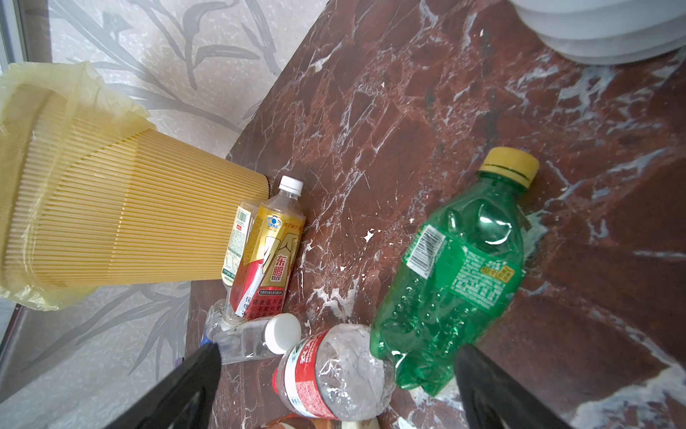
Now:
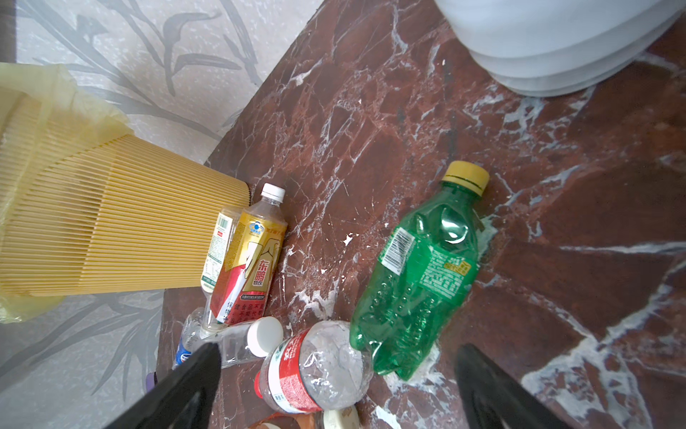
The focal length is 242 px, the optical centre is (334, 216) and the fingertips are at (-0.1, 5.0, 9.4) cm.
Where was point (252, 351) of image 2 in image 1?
[269, 348]
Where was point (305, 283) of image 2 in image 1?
[323, 280]
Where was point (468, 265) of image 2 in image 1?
[511, 270]
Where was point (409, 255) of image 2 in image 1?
[439, 257]
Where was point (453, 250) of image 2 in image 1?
[492, 252]
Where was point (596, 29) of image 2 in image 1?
out of view
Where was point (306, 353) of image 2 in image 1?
[322, 360]
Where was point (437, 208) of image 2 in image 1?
[474, 203]
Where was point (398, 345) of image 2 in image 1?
[424, 358]
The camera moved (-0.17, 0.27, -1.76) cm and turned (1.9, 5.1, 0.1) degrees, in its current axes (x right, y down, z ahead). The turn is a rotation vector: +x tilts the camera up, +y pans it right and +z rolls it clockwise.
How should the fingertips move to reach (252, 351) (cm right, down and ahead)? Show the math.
Same point in image 1: (269, 348)
Lens distortion: small
Without the rotation = (269, 348) rotated by (-1.9, -5.1, -0.1) degrees = (244, 363)
Shift in y = 363 - 351 = 12 px
Pixels from centre = 363 - 216 = 147 px
Depth = (focal length · move down - pixels from centre · move ahead) / shift = (242 · 0.27 - 147 · (-1.76)) / 12 = (65.34 - (-258.72)) / 12 = 324.06 / 12 = 27.0 cm
Right of the camera ≈ -9.1 cm
Down from the camera ≈ 14.2 cm
Offset = (right, down, depth) - fingertips = (-9.1, 14.2, 27.0) - (-0.1, 5.0, 9.4) = (-9.0, 9.2, 17.6) cm
If I closed now, would that point be between the fingertips? no
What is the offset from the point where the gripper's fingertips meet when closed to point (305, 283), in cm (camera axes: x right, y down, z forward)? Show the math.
Same point in image 1: (323, 280)
Lens distortion: small
Without the rotation = (323, 280) rotated by (-1.9, -5.1, -0.1) degrees = (301, 289)
Shift in y = 289 - 283 = 6 px, too small to triangulate
Depth ≈ 31.3 cm
Right of the camera ≈ -3.7 cm
Down from the camera ≈ 8.1 cm
Offset = (right, down, depth) - fingertips = (-3.7, 8.1, 31.3) - (-0.1, 5.0, 9.4) = (-3.6, 3.1, 21.9) cm
If I closed now, would that point be between the fingertips? no
